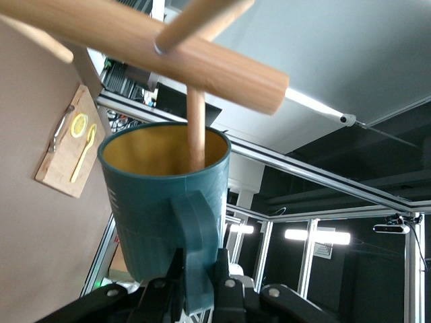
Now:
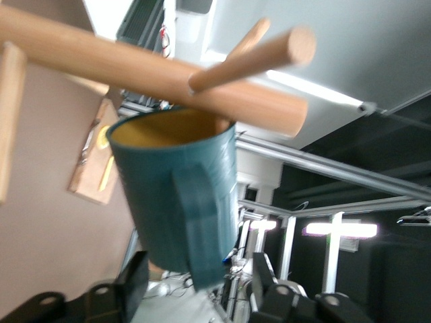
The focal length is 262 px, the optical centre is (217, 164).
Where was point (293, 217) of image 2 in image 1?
[271, 222]
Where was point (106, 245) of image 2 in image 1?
[76, 241]
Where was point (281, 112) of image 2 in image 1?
[259, 85]
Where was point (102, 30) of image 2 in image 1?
hidden
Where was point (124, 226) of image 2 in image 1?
[97, 223]
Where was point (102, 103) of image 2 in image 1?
[78, 89]
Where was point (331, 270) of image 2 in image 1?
[305, 275]
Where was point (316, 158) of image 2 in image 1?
[297, 163]
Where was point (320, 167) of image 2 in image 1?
[300, 172]
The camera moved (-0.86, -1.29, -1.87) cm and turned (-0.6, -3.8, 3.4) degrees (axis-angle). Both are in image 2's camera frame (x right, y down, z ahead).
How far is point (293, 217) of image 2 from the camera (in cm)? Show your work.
In image 1: (271, 222)
Lens distortion: small
Without the rotation = (271, 222) rotated by (0.6, 3.8, -3.4) degrees = (293, 216)
Disparity in y = 216 - 217 = -1 px, too small to triangulate
Estimated depth: about 201.8 cm
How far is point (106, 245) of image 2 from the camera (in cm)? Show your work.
In image 1: (76, 241)
Lens distortion: small
Without the rotation = (76, 241) rotated by (0.6, 3.8, -3.4) degrees = (103, 243)
Disparity in x = 103 - 106 = -3 px, too small to triangulate
Estimated depth: about 114.7 cm
